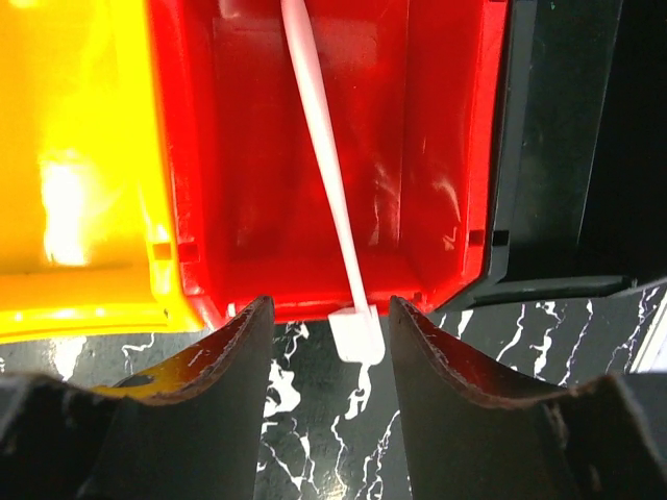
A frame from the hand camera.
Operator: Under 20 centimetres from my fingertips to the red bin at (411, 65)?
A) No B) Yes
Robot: B
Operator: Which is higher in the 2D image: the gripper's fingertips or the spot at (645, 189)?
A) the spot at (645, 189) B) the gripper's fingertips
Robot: A
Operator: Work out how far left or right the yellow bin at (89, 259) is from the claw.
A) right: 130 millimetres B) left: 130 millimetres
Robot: B
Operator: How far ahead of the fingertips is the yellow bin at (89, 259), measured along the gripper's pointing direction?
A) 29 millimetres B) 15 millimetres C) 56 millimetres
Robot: C
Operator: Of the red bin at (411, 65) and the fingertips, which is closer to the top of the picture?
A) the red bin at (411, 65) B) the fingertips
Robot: A
